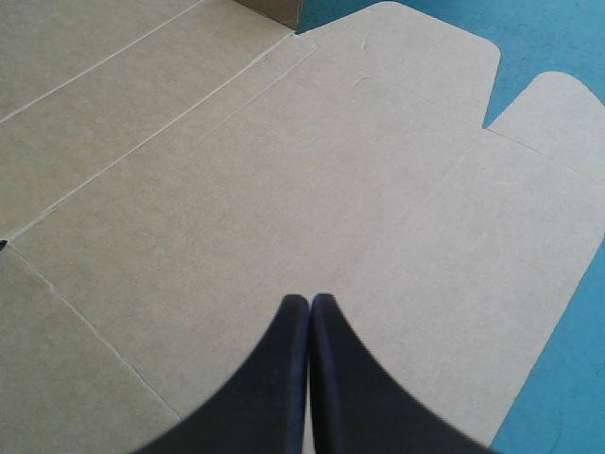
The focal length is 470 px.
Prompt: How far do you reckon the surface at (64, 216) is from the surface at (99, 391)? (in mm)
Response: 116

Prompt: Work out how far the surface at (121, 222) is from the surface at (110, 116). (in mm)
Response: 98

Prompt: The surface at (121, 222) is how far from the camera? (in mm)
Response: 297

